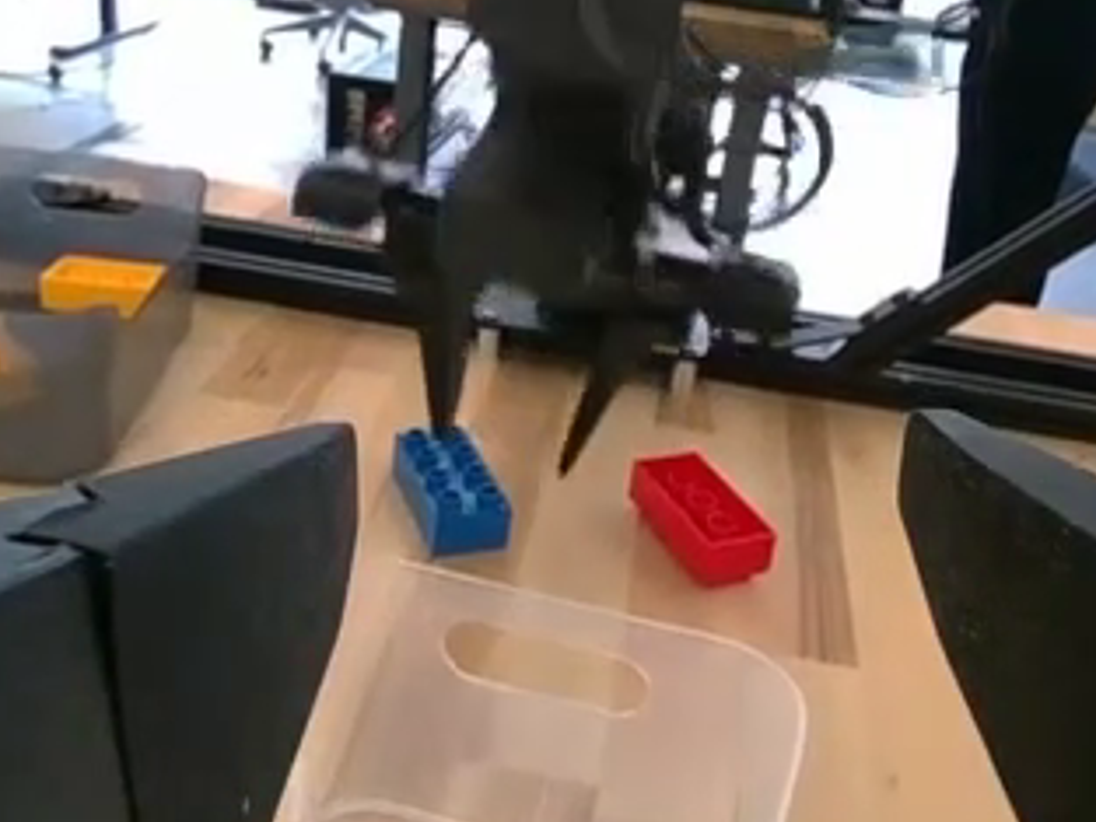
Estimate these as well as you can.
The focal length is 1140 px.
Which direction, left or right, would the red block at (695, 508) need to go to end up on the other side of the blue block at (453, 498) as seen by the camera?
left
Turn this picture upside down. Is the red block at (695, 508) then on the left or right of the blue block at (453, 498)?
left
